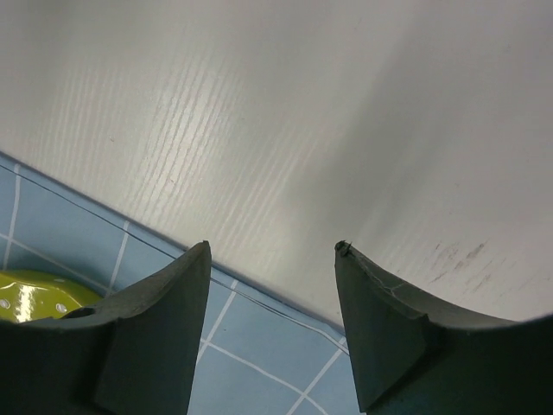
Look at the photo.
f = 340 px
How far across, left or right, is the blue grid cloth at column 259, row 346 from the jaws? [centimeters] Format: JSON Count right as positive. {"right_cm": -1.0}
